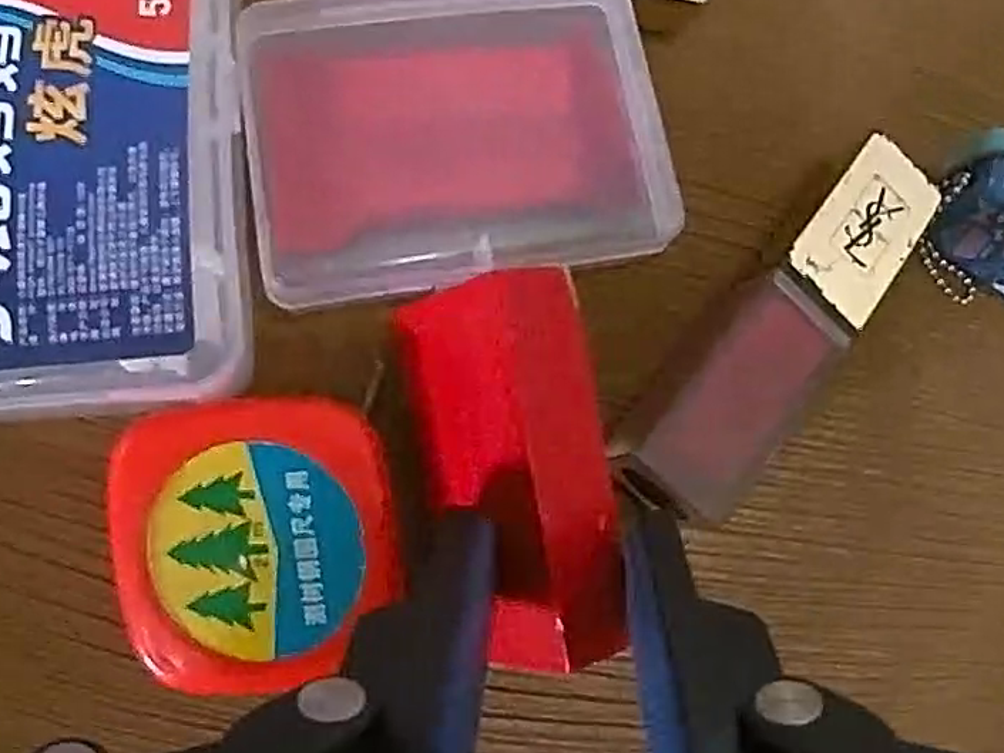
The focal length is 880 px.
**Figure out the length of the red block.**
59 mm

